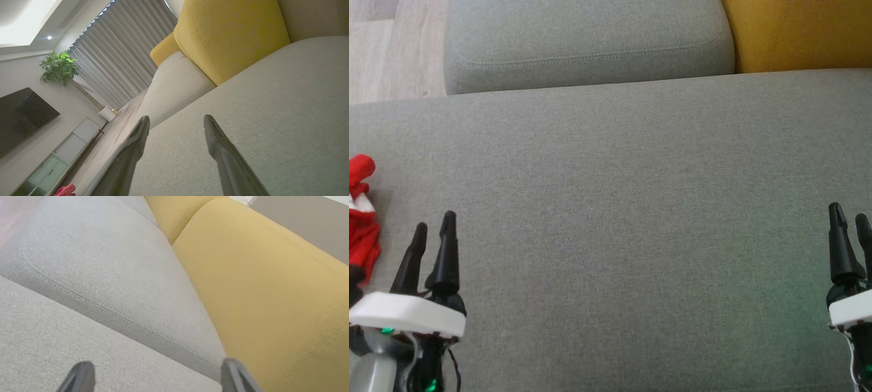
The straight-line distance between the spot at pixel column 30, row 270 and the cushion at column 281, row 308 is 23 in.
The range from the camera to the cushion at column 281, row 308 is 32 in.
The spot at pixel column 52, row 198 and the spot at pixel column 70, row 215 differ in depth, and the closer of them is the spot at pixel column 70, row 215.
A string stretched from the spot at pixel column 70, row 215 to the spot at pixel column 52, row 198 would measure 7 in.
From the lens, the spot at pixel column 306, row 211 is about 59 in away.
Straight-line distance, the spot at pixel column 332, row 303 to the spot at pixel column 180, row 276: 18 in.
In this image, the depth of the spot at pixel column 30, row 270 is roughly 22 in.
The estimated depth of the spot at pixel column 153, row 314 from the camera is 27 in.
